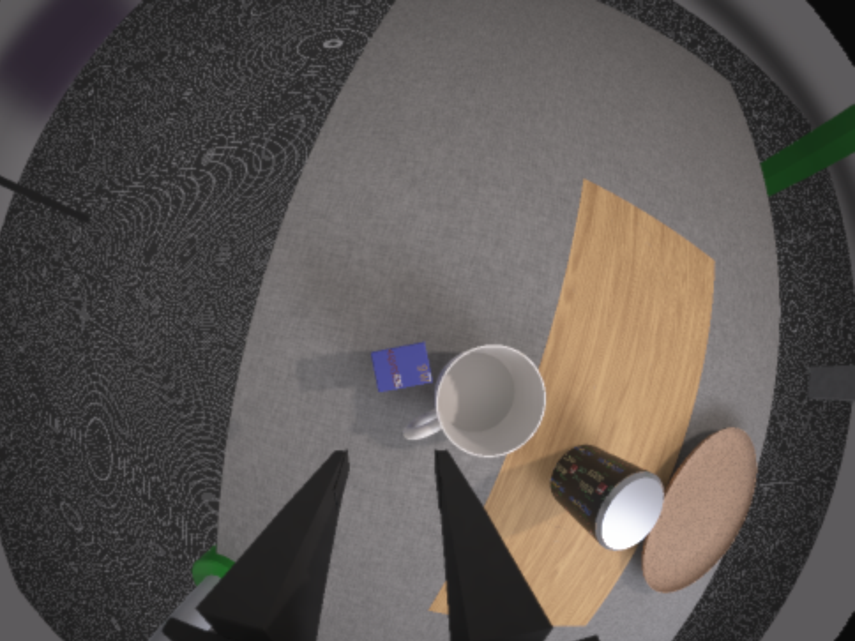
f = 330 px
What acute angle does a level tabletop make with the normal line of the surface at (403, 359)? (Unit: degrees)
90°

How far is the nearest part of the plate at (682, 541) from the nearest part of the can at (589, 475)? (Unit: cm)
9 centimeters

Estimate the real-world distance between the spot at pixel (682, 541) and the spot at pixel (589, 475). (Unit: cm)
30 centimeters

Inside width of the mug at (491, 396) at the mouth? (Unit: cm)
8 centimeters

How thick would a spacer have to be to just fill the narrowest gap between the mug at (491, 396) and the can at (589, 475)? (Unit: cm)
8 centimeters

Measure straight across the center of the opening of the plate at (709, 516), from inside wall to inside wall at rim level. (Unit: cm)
25 centimeters

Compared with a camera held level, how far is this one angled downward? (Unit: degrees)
83°

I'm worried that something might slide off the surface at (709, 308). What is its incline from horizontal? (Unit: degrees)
1°

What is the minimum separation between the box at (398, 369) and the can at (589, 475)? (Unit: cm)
17 centimeters

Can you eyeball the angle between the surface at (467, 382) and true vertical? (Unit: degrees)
90°

